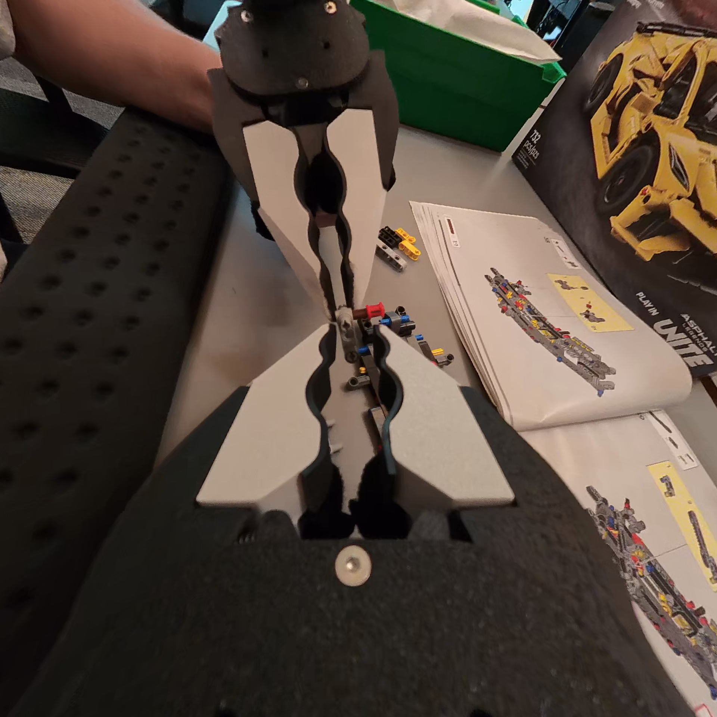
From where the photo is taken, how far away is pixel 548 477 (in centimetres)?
6.8

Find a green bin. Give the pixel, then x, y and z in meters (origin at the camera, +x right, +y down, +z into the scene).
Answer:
(446, 81), at (0.111, -0.349, 0.379)

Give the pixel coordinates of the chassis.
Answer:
(403, 328)

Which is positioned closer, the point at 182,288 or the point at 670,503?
the point at 182,288

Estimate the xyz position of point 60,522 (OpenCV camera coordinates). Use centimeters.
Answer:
(-12.7, 7.0, 12.8)

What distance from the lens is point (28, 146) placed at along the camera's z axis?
0.873 feet

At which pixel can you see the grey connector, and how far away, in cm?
[346,335], 14.5 cm

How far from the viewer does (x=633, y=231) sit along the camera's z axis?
33.3 centimetres

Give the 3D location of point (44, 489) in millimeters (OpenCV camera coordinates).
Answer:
(-137, 57, 132)

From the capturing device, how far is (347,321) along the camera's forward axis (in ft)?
0.458

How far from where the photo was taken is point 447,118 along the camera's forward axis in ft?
1.382

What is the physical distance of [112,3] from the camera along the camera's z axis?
0.229m

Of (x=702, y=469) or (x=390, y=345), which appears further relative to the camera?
(x=702, y=469)

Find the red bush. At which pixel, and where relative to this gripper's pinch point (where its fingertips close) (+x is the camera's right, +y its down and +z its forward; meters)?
(375,310), offset (0.009, -0.008, -0.008)

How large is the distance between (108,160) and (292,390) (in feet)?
0.889

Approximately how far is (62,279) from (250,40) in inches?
6.54

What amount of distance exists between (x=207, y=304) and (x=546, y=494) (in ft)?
0.740

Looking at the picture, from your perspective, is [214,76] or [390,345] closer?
[390,345]

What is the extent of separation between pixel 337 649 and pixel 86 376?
18.4 centimetres

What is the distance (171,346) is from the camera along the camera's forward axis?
0.601 feet

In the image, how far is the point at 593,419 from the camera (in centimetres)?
24.4
